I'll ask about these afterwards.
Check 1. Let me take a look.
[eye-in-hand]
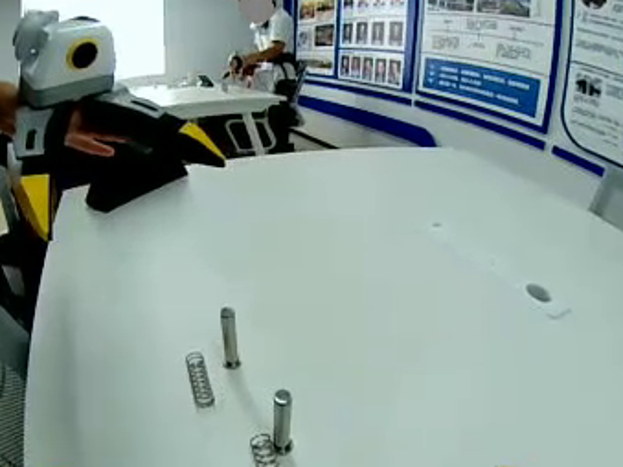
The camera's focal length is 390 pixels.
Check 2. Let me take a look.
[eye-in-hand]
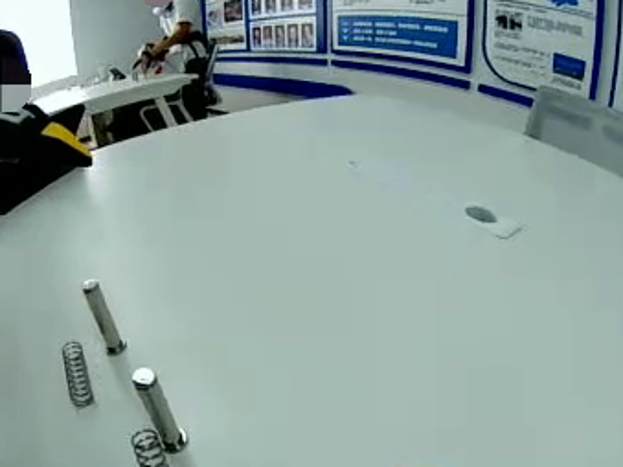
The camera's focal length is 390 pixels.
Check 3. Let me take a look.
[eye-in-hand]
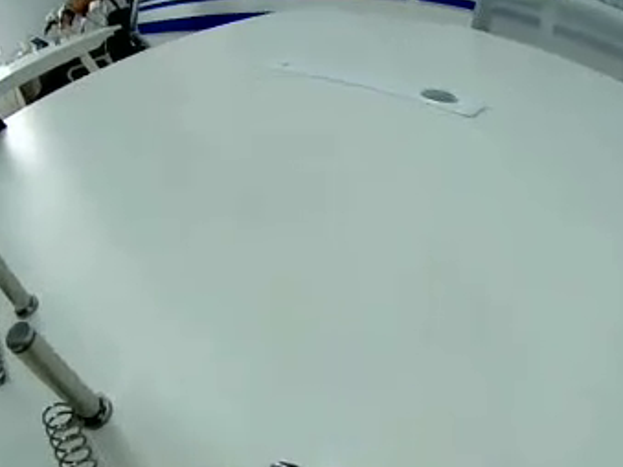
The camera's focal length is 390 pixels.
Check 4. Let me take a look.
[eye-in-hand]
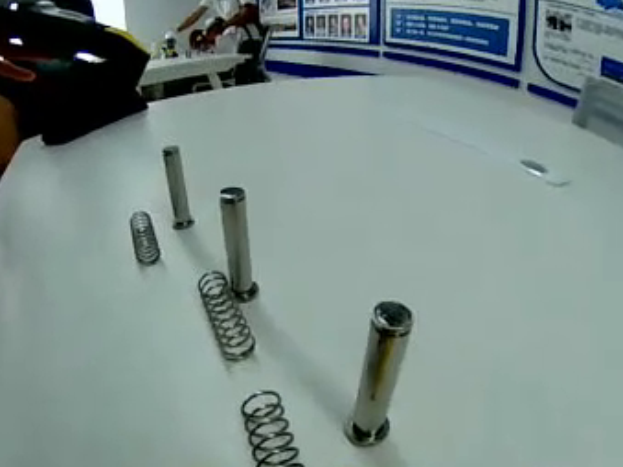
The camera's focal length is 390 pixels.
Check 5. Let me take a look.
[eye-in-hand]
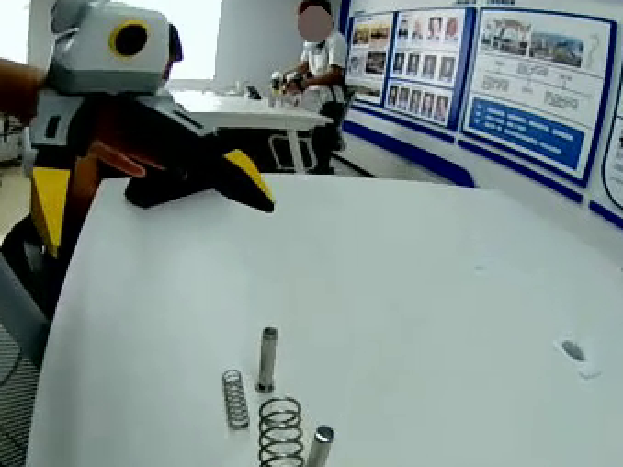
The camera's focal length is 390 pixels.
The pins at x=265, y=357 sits twenty-eight centimetres from the camera.
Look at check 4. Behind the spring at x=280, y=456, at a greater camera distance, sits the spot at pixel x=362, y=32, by two hundred seventy-seven centimetres.
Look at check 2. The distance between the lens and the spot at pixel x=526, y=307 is twenty-eight centimetres.
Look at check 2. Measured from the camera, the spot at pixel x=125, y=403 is twenty centimetres away.
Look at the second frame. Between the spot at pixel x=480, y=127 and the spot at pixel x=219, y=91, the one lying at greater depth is the spot at pixel x=219, y=91.
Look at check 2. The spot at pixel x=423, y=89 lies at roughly two hundred thirty centimetres from the camera.
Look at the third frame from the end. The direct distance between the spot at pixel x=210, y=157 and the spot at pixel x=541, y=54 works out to seventy-five centimetres.
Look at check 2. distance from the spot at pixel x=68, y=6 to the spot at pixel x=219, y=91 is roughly two hundred thirteen centimetres
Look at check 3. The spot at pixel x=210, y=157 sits twenty-nine centimetres from the camera.
